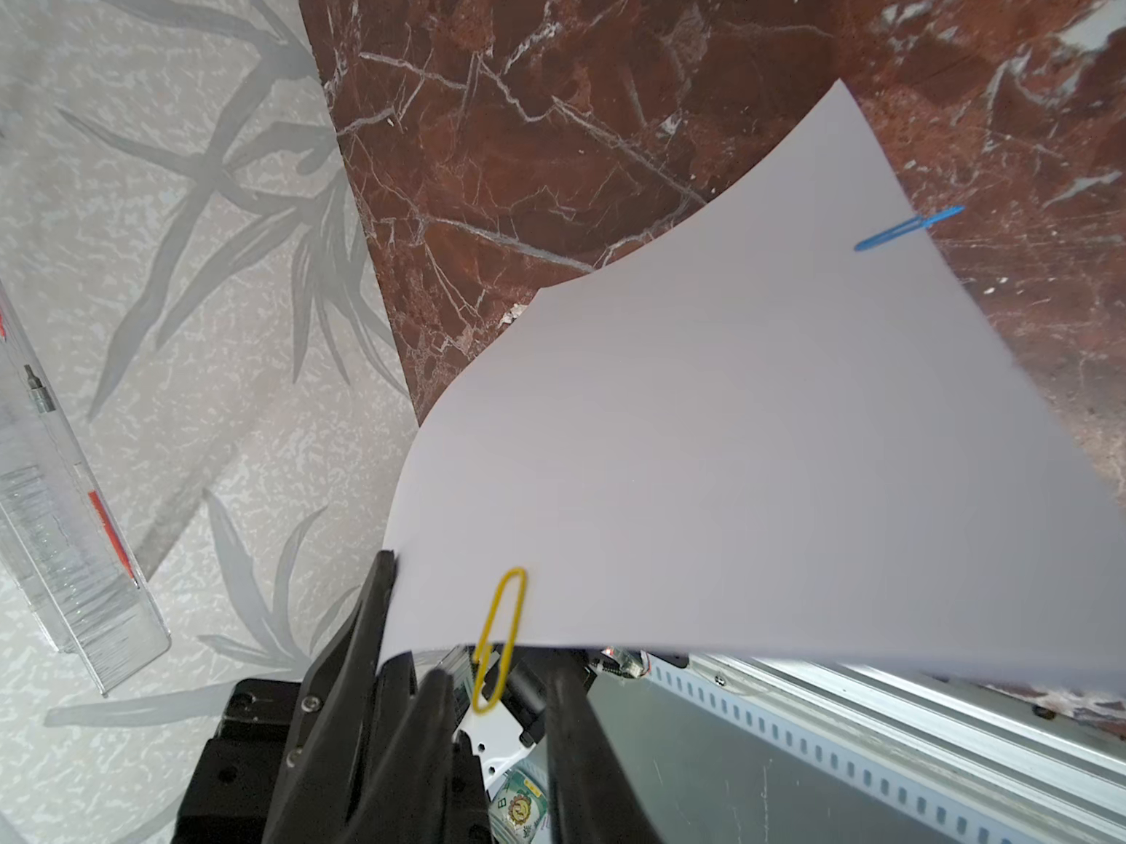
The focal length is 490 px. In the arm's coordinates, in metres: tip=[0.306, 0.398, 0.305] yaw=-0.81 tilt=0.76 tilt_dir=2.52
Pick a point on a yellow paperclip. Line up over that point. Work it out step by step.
Yellow paperclip: pixel (520, 572)
Going straight down, the gripper lands at: (859, 281)
Error right in the image ~ -0.018 m
Error up in the image ~ -0.005 m
Image right, in the arm's axes = (cos(yaw), sin(yaw)) = (cos(-0.81), sin(-0.81)) = (0.689, -0.724)
Image up, in the arm's axes = (-sin(yaw), cos(yaw)) = (0.724, 0.689)
Move = error right * image right + error up * image up = -0.018 * (0.689, -0.724) + (-0.005) * (0.724, 0.689) = (-0.016, 0.010) m
Goal = tip + move = (0.306, 0.398) + (-0.016, 0.010) = (0.290, 0.408) m
Length of the move = sqrt((-0.016)**2 + 0.010**2) = 0.019 m
Lined up to begin with (within 0.02 m)? 0.019 < 0.02, so yes
